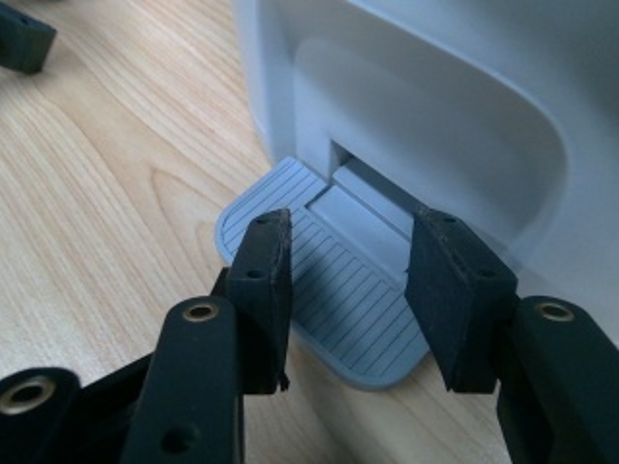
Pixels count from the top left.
Prompt: Straight-line distance, the pedal at (343, 290) to the point at (403, 211) in centimetres? Round it.
Response: 3 cm

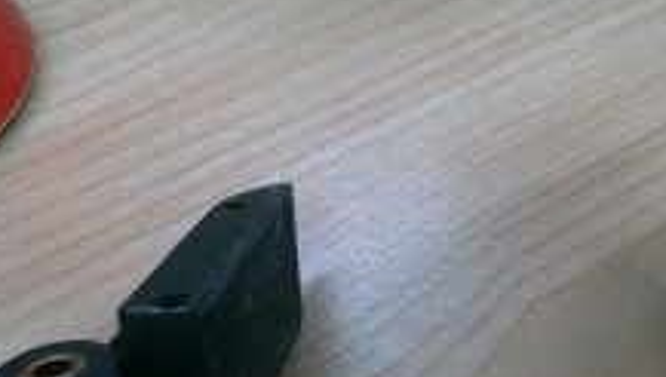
Prompt: Straight-line distance, the point at (311, 38) to the point at (176, 160) in centimetres? Round it.
Response: 4 cm

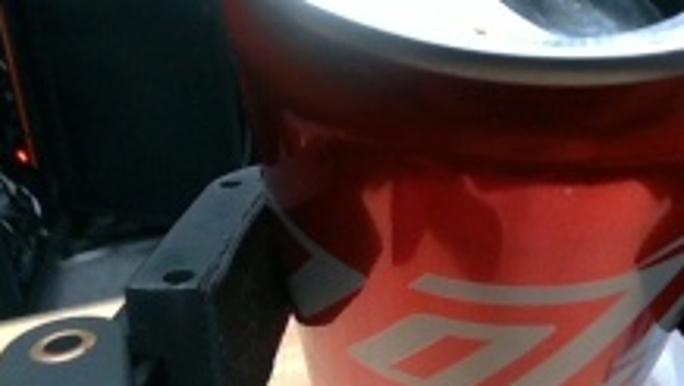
Prompt: Straight-line distance, the point at (48, 14) to the point at (368, 349) in centimetres? Round it.
Response: 177 cm

